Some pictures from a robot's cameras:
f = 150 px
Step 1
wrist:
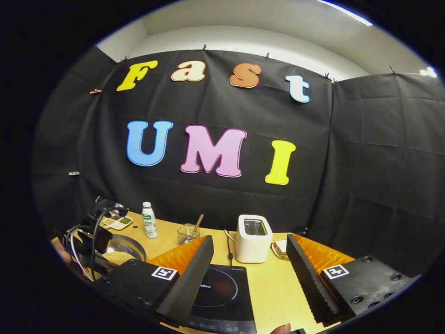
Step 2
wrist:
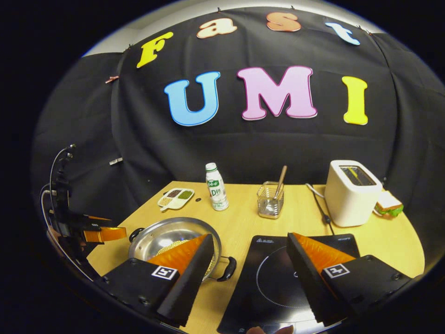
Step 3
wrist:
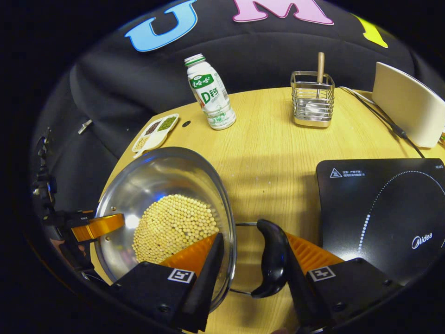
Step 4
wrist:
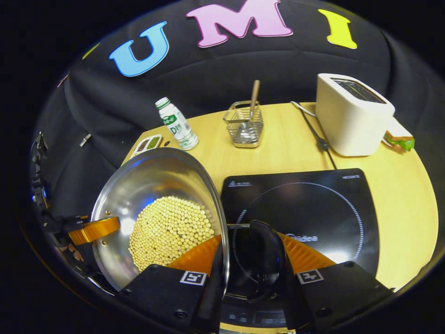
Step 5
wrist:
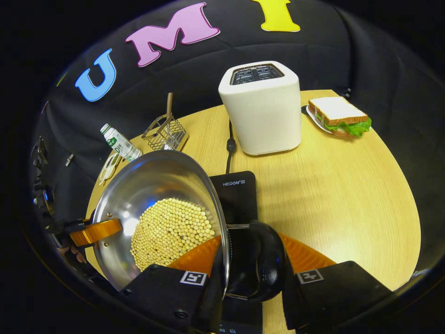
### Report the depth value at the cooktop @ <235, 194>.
206 mm.

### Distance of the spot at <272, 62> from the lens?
234 mm.

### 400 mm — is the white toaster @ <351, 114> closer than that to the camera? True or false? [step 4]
True.

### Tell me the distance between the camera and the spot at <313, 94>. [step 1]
918 mm.

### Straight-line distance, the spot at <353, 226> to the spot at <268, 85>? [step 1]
1268 mm.

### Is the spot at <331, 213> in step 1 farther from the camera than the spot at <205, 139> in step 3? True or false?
True.

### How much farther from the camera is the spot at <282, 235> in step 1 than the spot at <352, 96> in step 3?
422 mm.

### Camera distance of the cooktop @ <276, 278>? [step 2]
201 mm.

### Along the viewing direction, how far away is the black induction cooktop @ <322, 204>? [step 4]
184 mm.

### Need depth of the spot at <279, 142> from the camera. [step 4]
366 mm.

